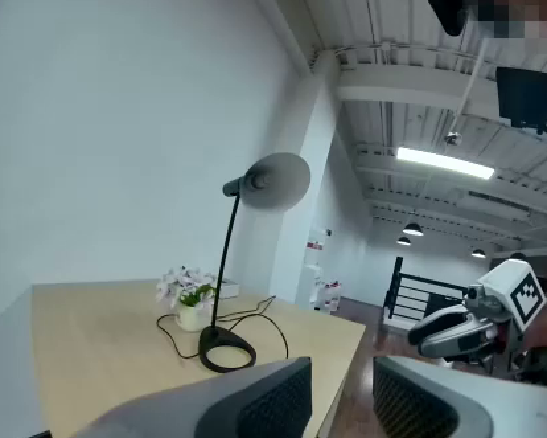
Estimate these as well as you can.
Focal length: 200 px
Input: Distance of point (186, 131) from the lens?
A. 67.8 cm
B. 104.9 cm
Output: B
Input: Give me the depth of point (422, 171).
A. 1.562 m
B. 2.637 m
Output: B
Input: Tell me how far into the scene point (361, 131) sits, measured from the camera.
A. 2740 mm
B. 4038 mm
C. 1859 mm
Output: A
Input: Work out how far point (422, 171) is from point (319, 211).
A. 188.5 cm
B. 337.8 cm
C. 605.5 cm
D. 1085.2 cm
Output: A
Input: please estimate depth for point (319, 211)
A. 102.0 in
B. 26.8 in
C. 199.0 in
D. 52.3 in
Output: A
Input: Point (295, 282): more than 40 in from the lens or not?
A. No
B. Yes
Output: B
